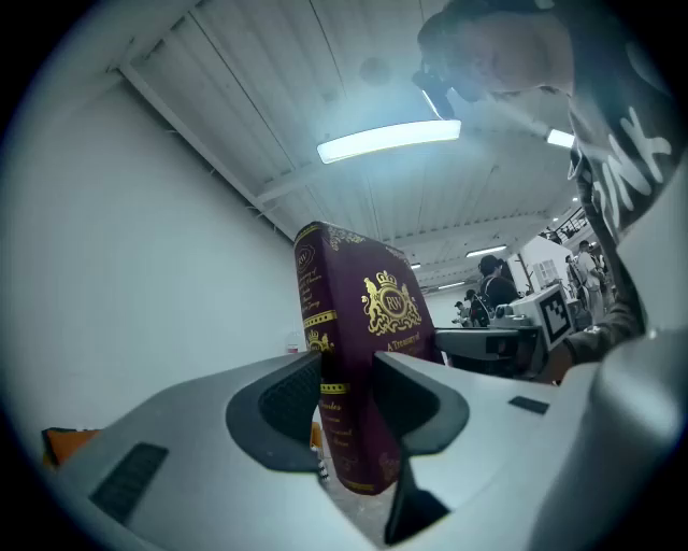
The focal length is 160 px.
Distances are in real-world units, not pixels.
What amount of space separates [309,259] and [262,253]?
6.451ft

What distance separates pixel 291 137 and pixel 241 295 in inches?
60.39

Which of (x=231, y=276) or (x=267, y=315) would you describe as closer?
(x=231, y=276)

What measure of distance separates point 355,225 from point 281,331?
1885mm

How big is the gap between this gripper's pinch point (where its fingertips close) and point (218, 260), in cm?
156.5

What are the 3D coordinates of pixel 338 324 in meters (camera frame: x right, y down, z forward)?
(-0.005, 0.032, 0.100)

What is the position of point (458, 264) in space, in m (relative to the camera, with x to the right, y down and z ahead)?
(3.400, -0.324, 4.328)

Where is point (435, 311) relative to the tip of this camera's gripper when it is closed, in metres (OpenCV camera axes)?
(3.331, 1.311, 5.392)

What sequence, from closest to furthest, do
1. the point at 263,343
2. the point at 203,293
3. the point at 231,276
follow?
the point at 203,293 → the point at 231,276 → the point at 263,343

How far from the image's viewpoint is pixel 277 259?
2.10m

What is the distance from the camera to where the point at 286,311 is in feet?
6.80

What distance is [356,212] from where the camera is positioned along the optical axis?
2.23 metres

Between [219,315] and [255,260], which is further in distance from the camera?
[255,260]

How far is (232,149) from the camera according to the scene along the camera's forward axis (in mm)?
1087

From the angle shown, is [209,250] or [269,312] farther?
[269,312]

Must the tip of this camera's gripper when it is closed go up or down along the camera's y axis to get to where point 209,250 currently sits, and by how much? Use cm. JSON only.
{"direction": "up", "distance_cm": 26.0}

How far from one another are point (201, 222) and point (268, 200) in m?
0.81

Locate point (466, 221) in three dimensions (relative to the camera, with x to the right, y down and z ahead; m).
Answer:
(2.316, -1.040, 2.630)

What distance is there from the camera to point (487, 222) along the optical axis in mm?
2640

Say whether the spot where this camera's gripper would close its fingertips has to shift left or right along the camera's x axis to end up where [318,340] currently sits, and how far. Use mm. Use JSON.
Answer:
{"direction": "left", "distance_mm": 26}

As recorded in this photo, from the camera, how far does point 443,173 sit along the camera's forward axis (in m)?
1.65

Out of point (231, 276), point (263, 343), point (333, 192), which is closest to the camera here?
point (231, 276)

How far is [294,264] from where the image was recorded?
2.51 metres

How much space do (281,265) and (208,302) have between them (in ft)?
3.87

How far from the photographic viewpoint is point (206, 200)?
3.599 feet

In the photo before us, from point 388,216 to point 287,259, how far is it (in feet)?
5.51

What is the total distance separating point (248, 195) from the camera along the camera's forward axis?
144.6cm
